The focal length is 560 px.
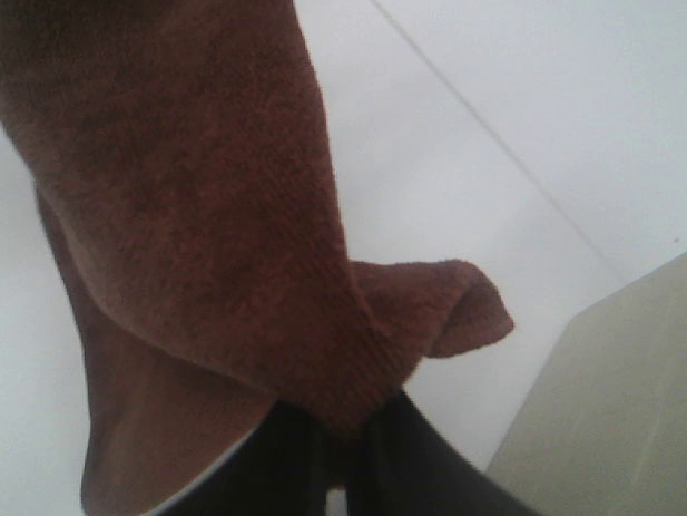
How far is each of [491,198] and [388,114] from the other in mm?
109

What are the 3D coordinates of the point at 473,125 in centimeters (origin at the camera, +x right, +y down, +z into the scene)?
(11.1, -11.3, 47.4)

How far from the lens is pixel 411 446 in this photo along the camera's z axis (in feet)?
0.264

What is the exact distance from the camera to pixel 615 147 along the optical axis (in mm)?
508

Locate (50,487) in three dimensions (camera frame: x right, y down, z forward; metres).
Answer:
(-0.137, 0.107, 0.265)

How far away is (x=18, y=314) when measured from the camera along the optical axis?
0.283 meters

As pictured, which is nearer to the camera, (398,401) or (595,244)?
(398,401)

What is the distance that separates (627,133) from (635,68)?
0.278 ft

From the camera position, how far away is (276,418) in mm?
87

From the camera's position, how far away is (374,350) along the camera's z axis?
100 millimetres

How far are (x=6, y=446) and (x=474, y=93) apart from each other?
407 millimetres

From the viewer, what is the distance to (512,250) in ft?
1.451

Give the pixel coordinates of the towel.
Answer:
(206, 216)

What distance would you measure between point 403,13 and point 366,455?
44.0 cm

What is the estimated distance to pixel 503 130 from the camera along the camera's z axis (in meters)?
0.471

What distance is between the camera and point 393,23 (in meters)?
0.477

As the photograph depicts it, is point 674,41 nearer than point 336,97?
No

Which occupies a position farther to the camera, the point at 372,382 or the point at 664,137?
the point at 664,137
